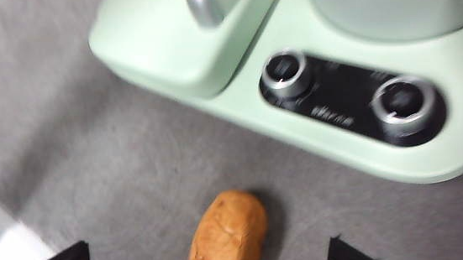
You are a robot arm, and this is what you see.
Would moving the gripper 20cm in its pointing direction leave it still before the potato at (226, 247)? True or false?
False
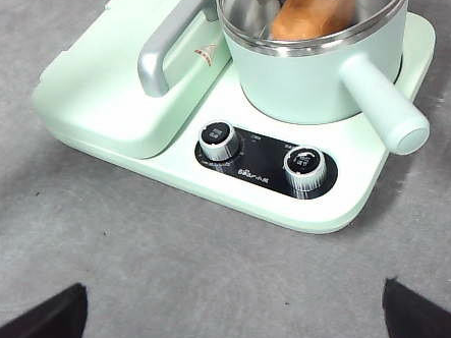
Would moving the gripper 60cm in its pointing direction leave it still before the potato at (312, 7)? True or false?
False
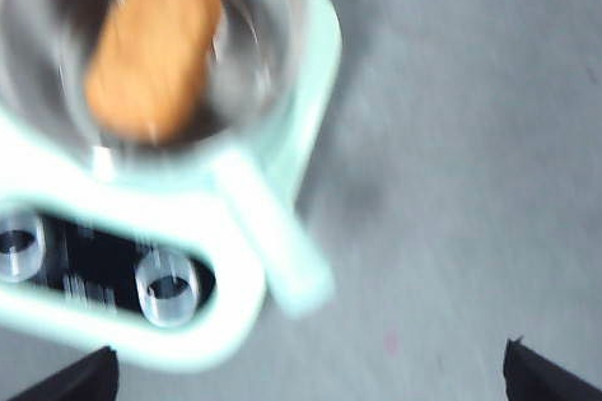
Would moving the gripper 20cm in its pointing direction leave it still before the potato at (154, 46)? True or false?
False
